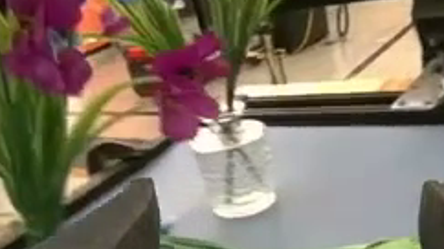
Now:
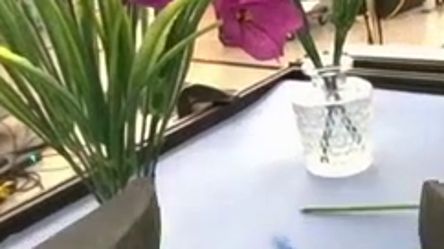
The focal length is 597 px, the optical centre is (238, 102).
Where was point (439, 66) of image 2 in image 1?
[332, 99]
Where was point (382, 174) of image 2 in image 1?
[286, 209]
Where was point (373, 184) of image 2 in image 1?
[279, 219]
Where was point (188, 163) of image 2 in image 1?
hidden
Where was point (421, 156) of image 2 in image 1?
[319, 186]
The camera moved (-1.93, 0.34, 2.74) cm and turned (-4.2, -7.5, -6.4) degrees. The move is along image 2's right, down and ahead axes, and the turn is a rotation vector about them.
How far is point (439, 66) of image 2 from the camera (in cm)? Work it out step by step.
Match in image 1: (332, 99)
Lens distortion: small
Without the rotation = (332, 99) rotated by (4.2, 7.5, 6.4) degrees = (417, 70)
Parallax in x = 417 - 439 = -22 px
Pixels from centre = 417 - 238 = 179 px
Depth = (focal length × move right - pixels from centre × move ahead) / parallax = (597 × (-1.93) - 179 × 2.74) / (-22) = (-1152.21 - 490.46) / (-22) = -1642.67 / (-22) = 74.7 cm
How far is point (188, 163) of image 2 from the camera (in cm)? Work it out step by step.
Match in image 1: hidden, so can't triangulate
Depth by eye ≈ 61.3 cm
